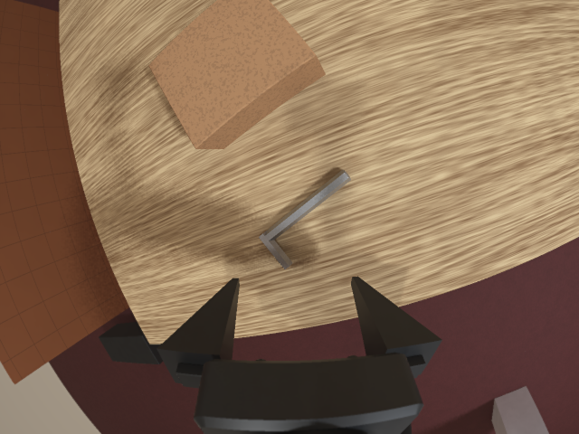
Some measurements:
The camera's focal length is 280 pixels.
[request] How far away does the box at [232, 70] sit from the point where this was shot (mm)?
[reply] The box at [232, 70] lies at roughly 144 millimeters from the camera.
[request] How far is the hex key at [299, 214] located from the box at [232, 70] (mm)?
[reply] The estimated distance from the box at [232, 70] to the hex key at [299, 214] is 102 millimeters.
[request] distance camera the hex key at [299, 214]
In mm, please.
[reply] The hex key at [299, 214] lies at roughly 185 millimeters from the camera.
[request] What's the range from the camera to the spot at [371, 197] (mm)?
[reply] The spot at [371, 197] has a depth from the camera of 178 millimeters.
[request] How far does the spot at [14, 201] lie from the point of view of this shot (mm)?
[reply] In this image, the depth of the spot at [14, 201] is roughly 337 millimeters.
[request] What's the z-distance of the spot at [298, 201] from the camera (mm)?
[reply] The depth at the spot at [298, 201] is 191 millimeters.
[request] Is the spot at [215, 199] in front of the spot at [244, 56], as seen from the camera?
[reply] No.
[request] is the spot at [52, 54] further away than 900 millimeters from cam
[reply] No.
